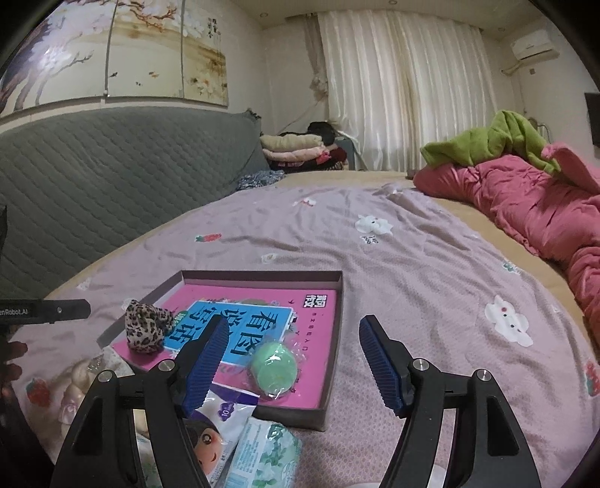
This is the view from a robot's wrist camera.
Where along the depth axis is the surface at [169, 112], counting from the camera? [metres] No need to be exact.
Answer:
0.87m.
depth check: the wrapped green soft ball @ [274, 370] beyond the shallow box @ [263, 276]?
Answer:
No.
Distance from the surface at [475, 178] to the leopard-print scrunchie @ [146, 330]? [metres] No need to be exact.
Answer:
1.03m.
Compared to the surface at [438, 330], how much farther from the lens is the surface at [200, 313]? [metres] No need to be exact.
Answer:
0.10m.
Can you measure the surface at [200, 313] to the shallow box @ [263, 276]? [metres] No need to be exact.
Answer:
0.12m.
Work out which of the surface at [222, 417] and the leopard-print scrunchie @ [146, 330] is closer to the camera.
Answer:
The surface at [222, 417].
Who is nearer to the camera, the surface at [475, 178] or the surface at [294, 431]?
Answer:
The surface at [294, 431].
